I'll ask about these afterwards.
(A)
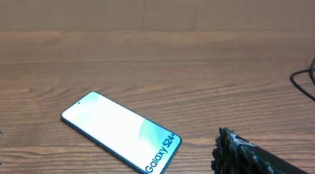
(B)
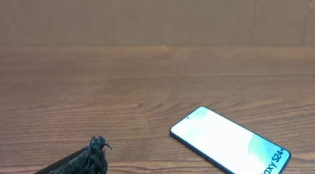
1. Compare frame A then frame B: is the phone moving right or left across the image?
right
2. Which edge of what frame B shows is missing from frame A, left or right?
left
